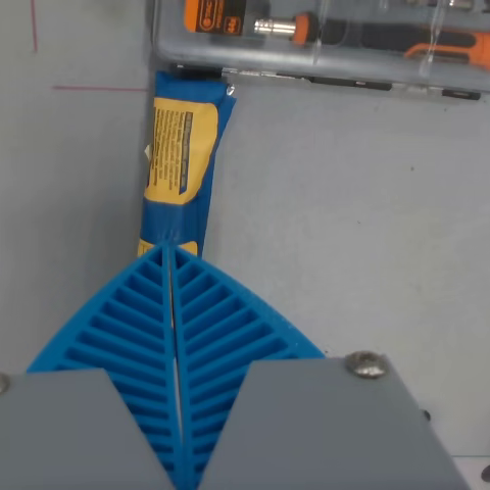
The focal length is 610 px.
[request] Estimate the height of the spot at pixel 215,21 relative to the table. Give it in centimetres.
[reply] 2.2 cm
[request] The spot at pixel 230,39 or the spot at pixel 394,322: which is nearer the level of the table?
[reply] the spot at pixel 394,322
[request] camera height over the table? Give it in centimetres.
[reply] 30.5 cm
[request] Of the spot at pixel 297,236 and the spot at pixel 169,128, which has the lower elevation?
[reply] the spot at pixel 297,236
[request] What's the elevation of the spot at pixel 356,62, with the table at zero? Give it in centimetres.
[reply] 2.0 cm
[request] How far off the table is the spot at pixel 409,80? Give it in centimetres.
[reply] 1.8 cm
